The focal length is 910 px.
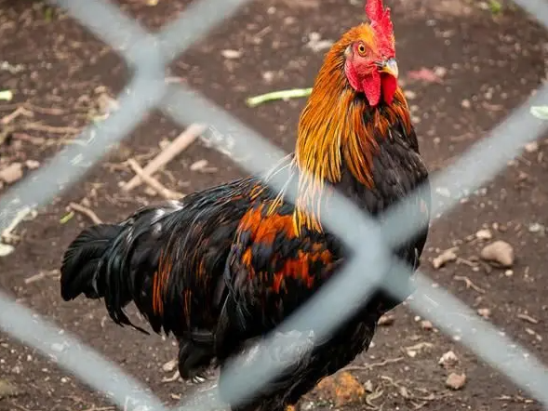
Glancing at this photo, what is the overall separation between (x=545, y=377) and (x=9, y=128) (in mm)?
2533

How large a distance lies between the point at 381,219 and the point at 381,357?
34.5 inches

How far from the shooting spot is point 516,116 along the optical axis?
406 centimetres

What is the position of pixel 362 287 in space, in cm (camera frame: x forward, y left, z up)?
(235, -23, -21)

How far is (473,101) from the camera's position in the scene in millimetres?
4138

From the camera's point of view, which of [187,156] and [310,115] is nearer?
[310,115]

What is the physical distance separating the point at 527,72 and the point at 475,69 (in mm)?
245

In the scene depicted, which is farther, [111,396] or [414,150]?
[111,396]

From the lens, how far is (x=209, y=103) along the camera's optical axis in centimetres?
420

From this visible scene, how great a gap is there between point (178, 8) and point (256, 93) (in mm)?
920

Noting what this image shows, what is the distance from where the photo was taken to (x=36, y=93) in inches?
170

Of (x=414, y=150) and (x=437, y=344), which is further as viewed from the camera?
(x=437, y=344)

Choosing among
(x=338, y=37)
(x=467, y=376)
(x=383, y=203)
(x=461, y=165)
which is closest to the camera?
(x=383, y=203)

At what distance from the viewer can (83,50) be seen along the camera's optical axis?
460cm

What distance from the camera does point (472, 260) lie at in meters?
3.37

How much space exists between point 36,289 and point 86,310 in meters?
0.23

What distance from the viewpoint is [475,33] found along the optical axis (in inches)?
180

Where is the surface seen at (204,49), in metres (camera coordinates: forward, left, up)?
(4.59, 0.35, 0.79)

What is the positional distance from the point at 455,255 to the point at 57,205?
5.28 feet

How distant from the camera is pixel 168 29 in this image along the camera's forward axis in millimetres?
4708

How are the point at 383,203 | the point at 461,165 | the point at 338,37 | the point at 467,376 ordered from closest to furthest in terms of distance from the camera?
the point at 383,203
the point at 467,376
the point at 461,165
the point at 338,37

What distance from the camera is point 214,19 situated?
4828mm

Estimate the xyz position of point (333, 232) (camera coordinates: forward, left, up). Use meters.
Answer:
(2.28, -0.15, -0.07)
